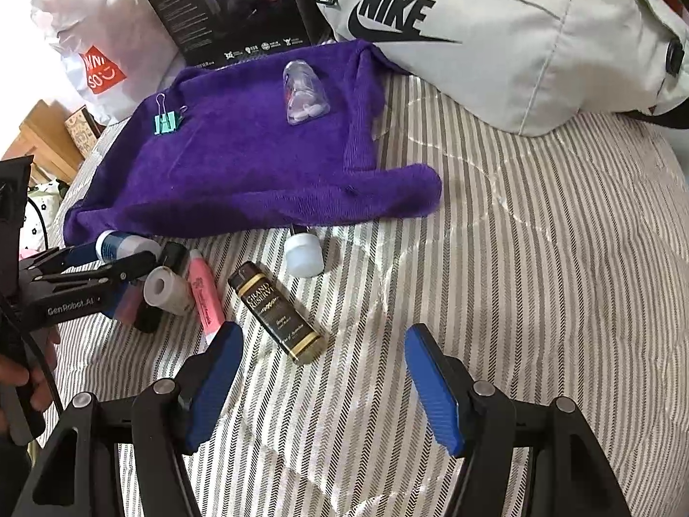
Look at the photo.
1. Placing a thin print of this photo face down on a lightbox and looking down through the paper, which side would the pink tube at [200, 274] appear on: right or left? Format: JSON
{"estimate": "right"}
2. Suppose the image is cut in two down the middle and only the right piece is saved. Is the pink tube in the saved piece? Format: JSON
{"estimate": "no"}
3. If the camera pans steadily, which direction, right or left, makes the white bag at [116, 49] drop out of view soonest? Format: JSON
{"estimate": "right"}
